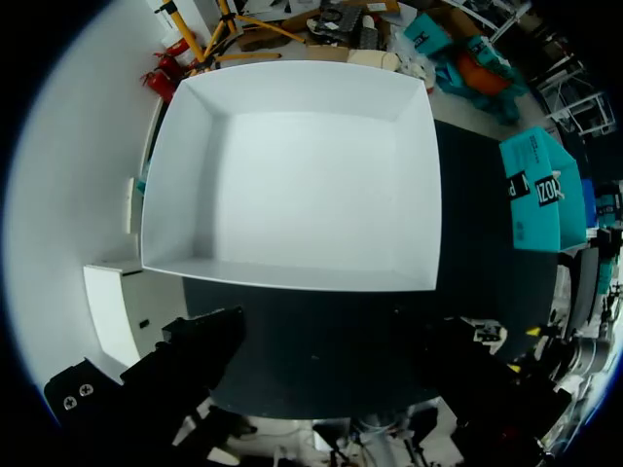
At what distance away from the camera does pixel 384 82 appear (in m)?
0.22

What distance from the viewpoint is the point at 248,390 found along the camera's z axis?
349 millimetres

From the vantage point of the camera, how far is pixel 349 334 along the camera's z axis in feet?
1.14

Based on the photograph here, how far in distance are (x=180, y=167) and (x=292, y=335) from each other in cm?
35.1

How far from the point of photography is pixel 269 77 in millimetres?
232

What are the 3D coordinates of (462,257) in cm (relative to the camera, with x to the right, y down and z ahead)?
(30.1, 3.7, 34.9)

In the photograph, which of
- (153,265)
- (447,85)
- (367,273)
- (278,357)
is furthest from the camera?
(447,85)

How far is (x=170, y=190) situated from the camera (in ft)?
0.83

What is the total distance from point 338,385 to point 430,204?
1.257ft

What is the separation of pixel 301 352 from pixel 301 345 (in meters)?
0.02

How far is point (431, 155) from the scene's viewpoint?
21.4 centimetres

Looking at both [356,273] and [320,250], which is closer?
[356,273]

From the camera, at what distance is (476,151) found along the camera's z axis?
347 mm

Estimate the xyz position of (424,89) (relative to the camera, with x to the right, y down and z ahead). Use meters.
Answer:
(0.151, -0.211, 0.203)

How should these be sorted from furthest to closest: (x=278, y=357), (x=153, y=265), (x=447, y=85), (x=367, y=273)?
(x=447, y=85), (x=278, y=357), (x=367, y=273), (x=153, y=265)

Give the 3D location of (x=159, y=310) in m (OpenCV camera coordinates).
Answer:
(-0.752, 0.339, 0.719)

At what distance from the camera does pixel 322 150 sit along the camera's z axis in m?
0.34

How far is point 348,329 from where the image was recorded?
0.35 meters

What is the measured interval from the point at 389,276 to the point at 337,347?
0.17 metres

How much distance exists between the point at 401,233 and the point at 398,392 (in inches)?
14.63

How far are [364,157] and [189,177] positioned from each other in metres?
0.32

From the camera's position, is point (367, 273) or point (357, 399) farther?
point (357, 399)
